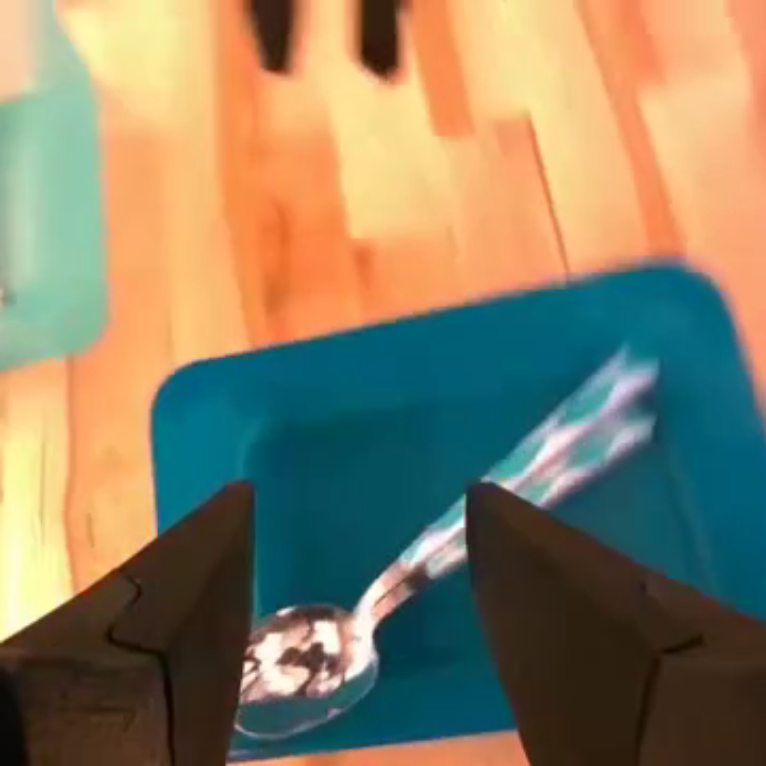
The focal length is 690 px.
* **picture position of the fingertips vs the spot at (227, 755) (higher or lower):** higher
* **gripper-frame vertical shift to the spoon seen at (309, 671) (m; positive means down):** 0.095
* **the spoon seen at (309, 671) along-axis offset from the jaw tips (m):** 0.069
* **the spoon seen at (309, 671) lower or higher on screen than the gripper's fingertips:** lower
